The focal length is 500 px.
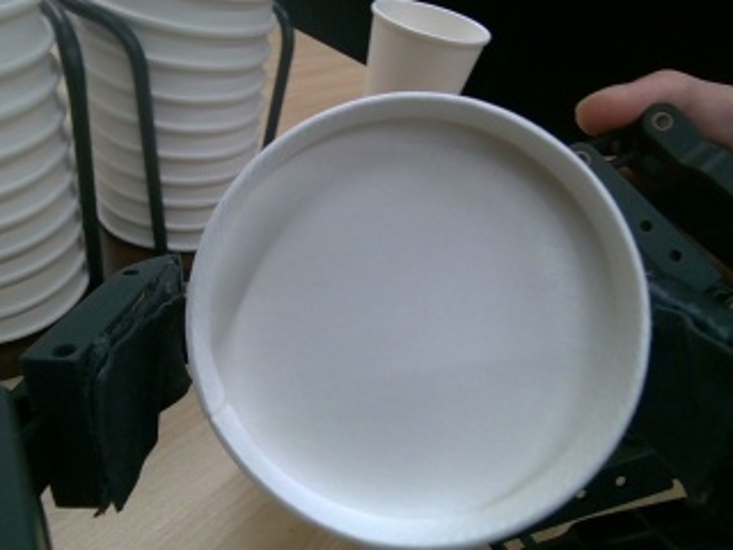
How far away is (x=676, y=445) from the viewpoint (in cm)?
8.3

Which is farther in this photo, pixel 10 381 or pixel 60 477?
pixel 10 381

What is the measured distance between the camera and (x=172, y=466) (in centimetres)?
19.2

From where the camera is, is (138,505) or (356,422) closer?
(356,422)

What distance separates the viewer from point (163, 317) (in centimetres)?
8.7

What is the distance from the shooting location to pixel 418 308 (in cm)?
8.6

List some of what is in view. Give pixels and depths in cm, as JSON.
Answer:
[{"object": "cup", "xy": [420, 312], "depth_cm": 8.6}]

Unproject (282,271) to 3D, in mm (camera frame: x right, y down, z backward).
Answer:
(-14, -1, -85)

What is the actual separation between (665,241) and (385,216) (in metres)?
0.081

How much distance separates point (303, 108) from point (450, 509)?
0.429 metres

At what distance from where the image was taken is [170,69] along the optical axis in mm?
198

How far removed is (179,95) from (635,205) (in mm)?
176

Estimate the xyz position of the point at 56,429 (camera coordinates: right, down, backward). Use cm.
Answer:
(-4.4, 2.2, -6.7)

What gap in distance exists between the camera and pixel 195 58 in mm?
199

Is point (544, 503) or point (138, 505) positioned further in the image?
point (138, 505)

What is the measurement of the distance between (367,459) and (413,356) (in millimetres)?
19

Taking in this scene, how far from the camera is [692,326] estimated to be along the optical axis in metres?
0.078

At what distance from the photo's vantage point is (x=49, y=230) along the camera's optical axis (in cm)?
18.4
